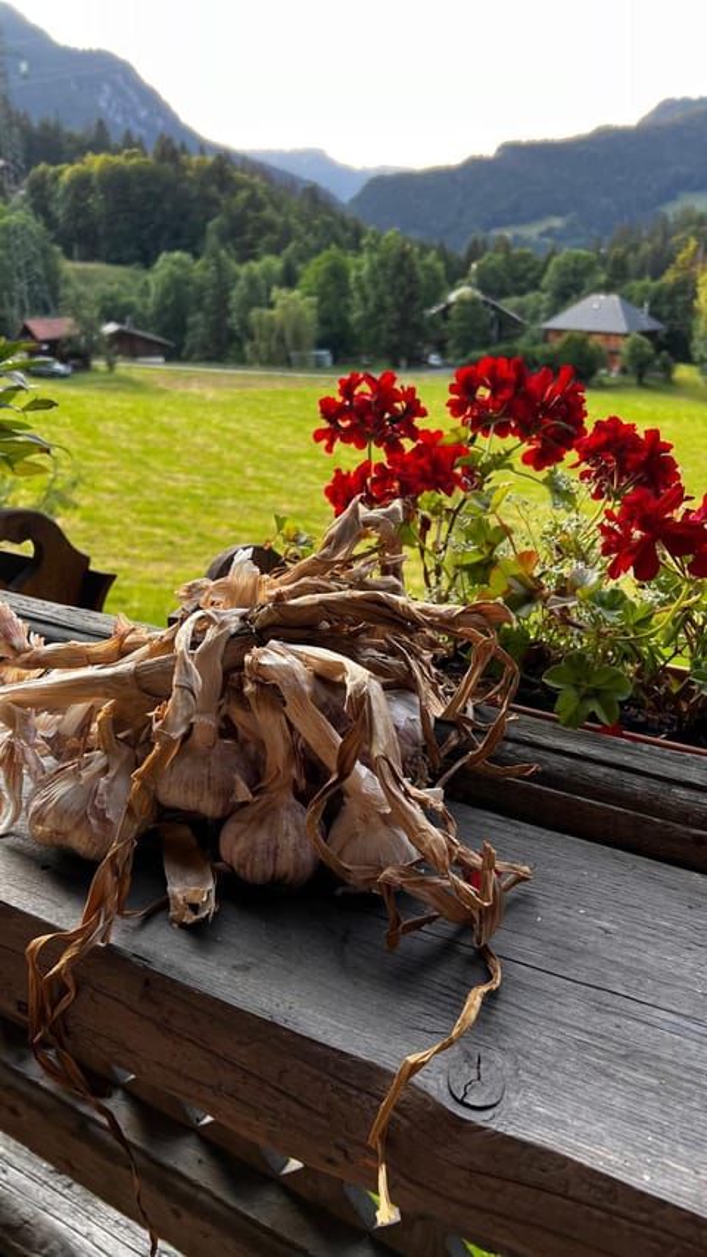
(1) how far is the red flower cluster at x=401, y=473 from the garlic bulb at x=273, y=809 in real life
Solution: 28.4 cm.
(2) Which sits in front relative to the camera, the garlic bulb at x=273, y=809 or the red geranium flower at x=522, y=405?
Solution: The garlic bulb.
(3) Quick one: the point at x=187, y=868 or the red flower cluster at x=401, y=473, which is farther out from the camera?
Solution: The red flower cluster at x=401, y=473.
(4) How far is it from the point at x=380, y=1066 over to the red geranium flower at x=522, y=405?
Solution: 44.9 cm.
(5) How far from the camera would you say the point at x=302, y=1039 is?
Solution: 66.0 cm.
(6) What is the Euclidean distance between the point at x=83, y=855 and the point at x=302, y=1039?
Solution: 16.4 cm.
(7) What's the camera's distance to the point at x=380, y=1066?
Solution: 65.1 cm.
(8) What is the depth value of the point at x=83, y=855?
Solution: 72.5 cm.
